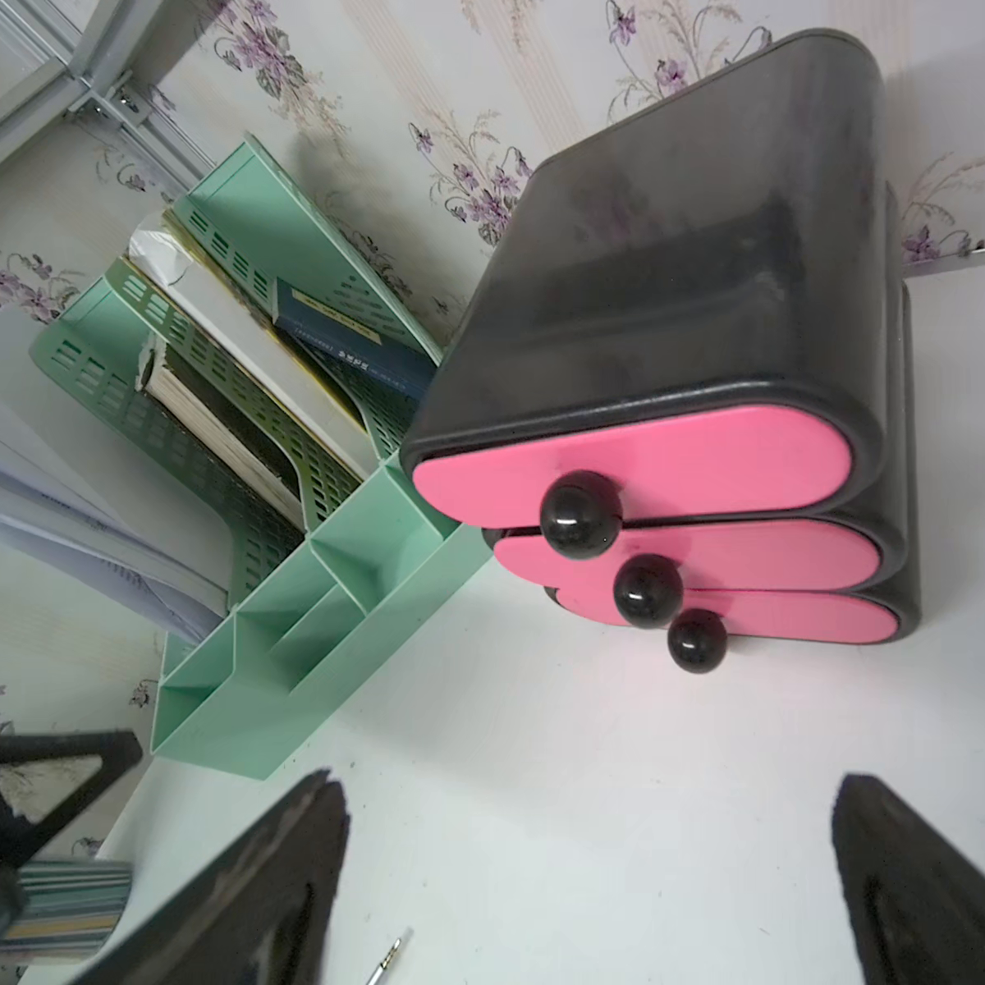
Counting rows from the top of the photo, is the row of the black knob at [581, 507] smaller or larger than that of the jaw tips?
smaller

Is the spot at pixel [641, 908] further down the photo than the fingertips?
yep

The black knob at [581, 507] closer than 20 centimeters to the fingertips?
yep

